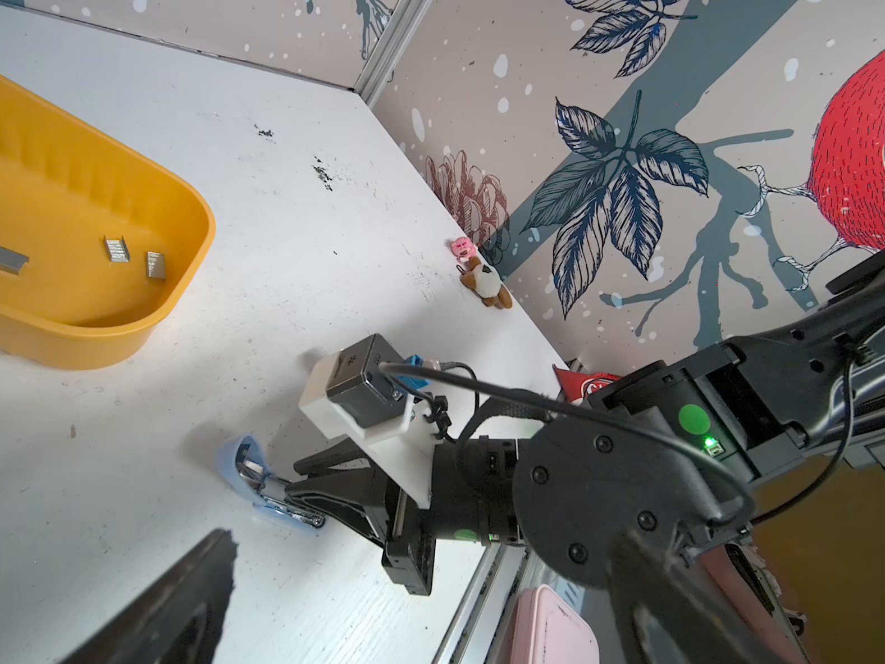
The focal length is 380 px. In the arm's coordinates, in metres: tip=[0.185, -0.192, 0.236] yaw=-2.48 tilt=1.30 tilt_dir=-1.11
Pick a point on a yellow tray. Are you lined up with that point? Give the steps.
Yellow tray: at (56, 188)
Going straight down, the gripper lands at: (195, 654)
Error right in the image ≈ -0.211 m
Error up in the image ≈ 0.267 m
Image right, in the arm's axes = (cos(yaw), sin(yaw)) = (cos(-2.48), sin(-2.48)) = (-0.789, -0.614)
Image up, in the arm's axes = (-sin(yaw), cos(yaw)) = (0.614, -0.789)
Move = error right × image right + error up × image up = -0.211 × (-0.789, -0.614) + 0.267 × (0.614, -0.789) = (0.330, -0.081) m
Goal = tip + move = (0.185, -0.192) + (0.330, -0.081) = (0.515, -0.273) m
Distance to move = √(0.330² + (-0.081)²) = 0.340 m
Lined up (within 0.02 m)? 0.340 ≥ 0.02, so no
